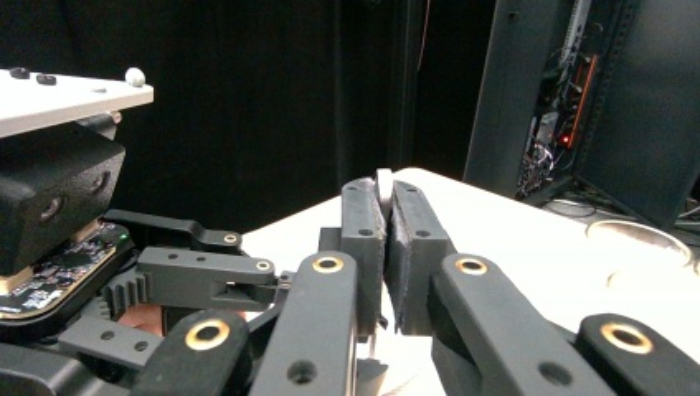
Of the point at 428,164 and the point at 228,84, the more distant from the viewpoint is the point at 428,164.
Measured from the camera, the closer of the point at 147,208 and the point at 428,40 is the point at 147,208.
The distance between the camera and the point at 228,119 comes out to 117.6 cm.
Going straight from the point at 466,84 to the point at 147,208 covers 115.9 cm.
A straight line from the point at 276,55 to the point at 228,119 would be 26.7 cm long.
The camera is separated from the point at 276,55 by 119.2 cm.
Seen from the camera, the point at 466,84 lies at a depth of 130.6 cm.
The point at 428,40 lies at a distance from the point at 228,84 of about 74.8 cm.
